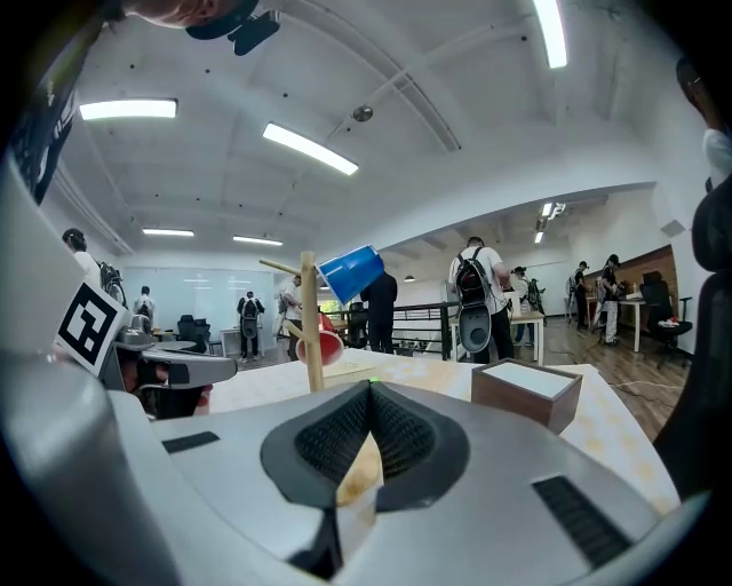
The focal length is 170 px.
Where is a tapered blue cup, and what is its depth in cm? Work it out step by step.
Position in the image: (351, 274)
Endpoints: (327, 287), (375, 250)
Apparent span = sqrt((375 - 327)**2 + (287 - 250)**2) = 61 px
Real span ~ 8.0 cm
Distance = focal length * real span / apparent span = 170 * 8.0 / 61 = 22.3 cm
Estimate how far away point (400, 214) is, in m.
3.078
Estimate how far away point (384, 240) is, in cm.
335.2
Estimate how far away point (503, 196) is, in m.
1.881
